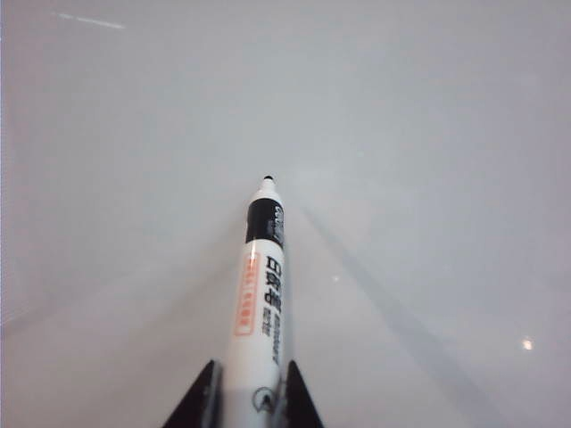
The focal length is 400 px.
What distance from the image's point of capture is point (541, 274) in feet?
0.533

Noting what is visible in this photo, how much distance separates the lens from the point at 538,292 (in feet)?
0.535

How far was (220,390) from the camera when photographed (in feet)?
0.279

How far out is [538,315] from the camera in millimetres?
164

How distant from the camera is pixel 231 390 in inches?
3.30
